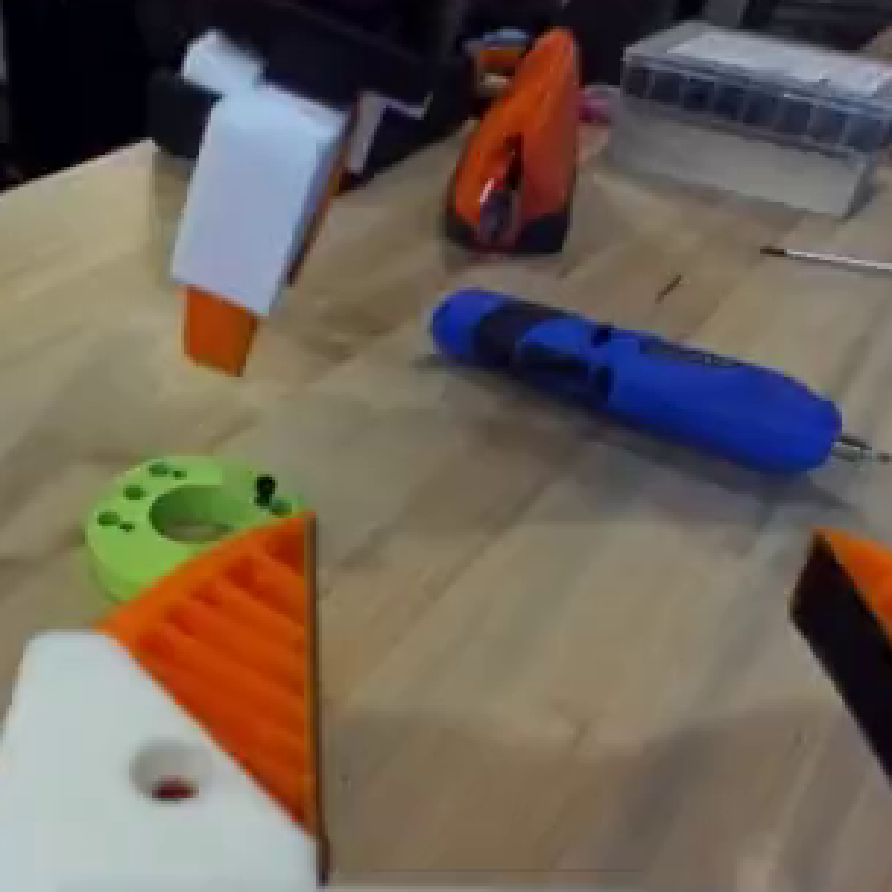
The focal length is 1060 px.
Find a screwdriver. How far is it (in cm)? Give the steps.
Position in the image: (709, 402)
Edges: (434, 318), (890, 458)
Span in the image = √((890 - 434)² + (458 - 318)²) = 477 px
Physical span ≈ 23.4 cm
Distance from the camera = focal length · physical span / span in the image = 1060 · 23.4 / 477 = 52.0 cm
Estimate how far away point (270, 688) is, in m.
0.154
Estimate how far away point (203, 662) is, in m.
0.157
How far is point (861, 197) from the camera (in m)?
0.779
